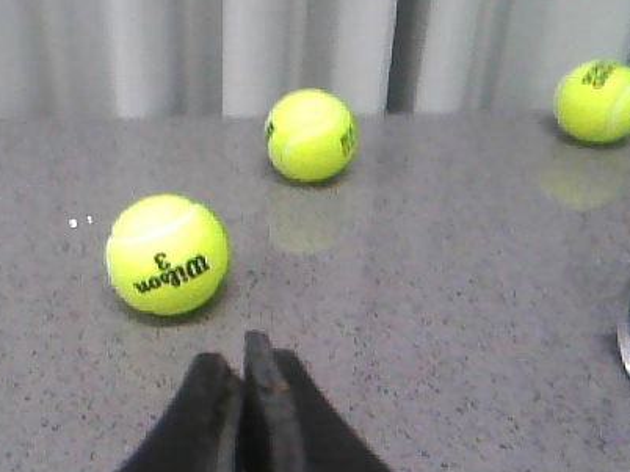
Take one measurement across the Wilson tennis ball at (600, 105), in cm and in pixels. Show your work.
Actual size ≈ 6.3 cm
Opposite edges: (593, 62), (606, 141)
Size in pixels = √((606 - 593)² + (141 - 62)²) = 80 px
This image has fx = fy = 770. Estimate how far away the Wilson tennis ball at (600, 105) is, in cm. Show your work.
Depth = focal length × actual size / size in pixels = 770 × 6.3 / 80 = 60.6 cm
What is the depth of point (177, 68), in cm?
67.7
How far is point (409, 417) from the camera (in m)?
0.373
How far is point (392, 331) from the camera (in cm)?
42.8
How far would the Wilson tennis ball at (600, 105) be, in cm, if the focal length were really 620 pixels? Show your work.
Depth = focal length × actual size / size in pixels = 620 × 6.3 / 80 = 48.8 cm
